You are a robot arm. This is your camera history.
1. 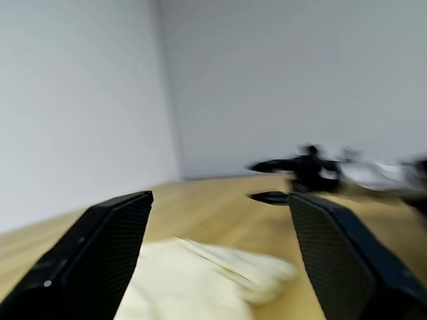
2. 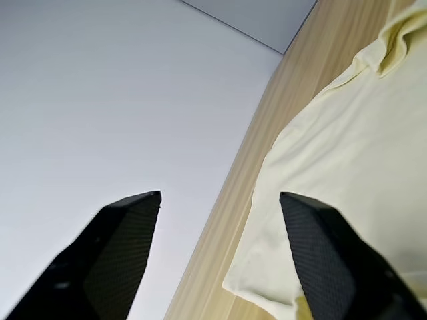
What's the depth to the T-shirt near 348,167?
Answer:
204 mm
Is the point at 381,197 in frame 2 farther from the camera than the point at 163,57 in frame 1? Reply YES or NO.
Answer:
NO
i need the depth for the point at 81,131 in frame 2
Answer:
665 mm
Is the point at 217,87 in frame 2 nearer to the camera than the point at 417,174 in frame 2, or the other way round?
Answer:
the point at 417,174 in frame 2
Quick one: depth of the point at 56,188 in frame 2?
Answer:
633 mm
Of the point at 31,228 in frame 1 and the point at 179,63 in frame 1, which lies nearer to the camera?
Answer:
the point at 31,228 in frame 1
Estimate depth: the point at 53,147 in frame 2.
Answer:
645 mm
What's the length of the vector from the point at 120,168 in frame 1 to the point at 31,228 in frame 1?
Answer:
330 mm
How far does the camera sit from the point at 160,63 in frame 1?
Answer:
980 mm
